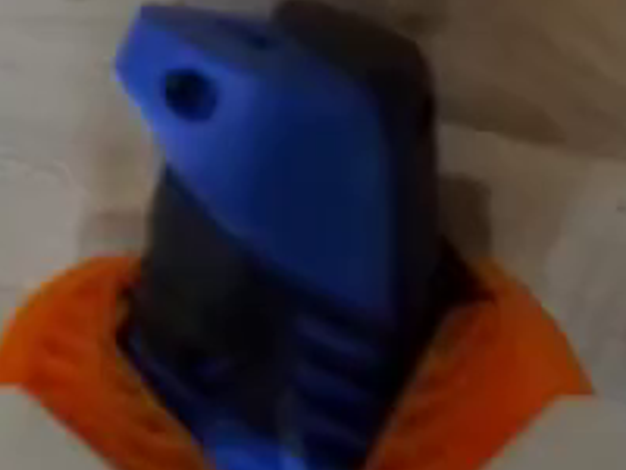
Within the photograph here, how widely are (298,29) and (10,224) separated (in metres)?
0.07

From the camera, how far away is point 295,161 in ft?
0.55

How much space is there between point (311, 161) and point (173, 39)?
1.05 inches

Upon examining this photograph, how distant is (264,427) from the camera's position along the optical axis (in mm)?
179

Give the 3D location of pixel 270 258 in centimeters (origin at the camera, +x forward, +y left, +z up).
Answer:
(17.0, 0.6, -0.4)

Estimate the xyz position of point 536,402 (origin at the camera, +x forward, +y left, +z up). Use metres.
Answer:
(0.160, -0.031, -0.023)

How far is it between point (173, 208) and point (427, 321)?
4.3 cm

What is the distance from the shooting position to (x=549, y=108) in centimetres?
20.0

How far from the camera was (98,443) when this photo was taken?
15.7 centimetres

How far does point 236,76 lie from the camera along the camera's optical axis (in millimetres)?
165

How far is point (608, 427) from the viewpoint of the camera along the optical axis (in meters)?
0.15

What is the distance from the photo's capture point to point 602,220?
0.21 metres

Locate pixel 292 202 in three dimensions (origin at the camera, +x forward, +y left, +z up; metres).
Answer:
(0.169, 0.003, 0.005)

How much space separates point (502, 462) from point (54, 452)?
0.06 meters

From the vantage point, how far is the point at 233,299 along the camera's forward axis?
6.75 inches

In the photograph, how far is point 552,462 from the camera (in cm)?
14.8
